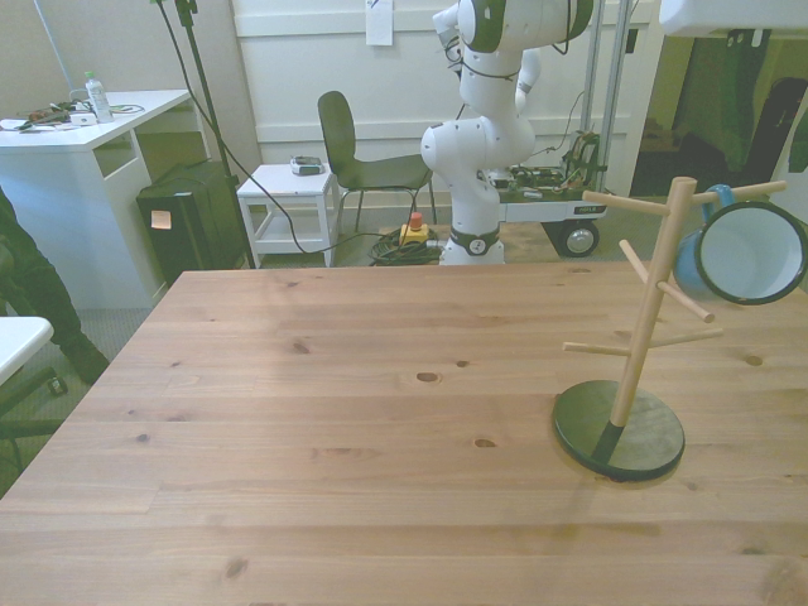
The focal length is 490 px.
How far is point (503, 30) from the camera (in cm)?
74.6
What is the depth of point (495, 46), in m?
0.772
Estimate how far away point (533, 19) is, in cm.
74.3
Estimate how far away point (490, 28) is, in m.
0.739
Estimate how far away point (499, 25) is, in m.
0.738
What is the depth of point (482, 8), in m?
0.724
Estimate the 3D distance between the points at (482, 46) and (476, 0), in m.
0.065
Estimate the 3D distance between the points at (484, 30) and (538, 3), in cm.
8.8
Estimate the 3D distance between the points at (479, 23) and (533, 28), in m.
0.088
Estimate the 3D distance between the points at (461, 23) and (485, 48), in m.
0.053
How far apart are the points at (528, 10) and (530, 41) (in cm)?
5.0
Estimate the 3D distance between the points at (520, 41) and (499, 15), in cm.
6.2
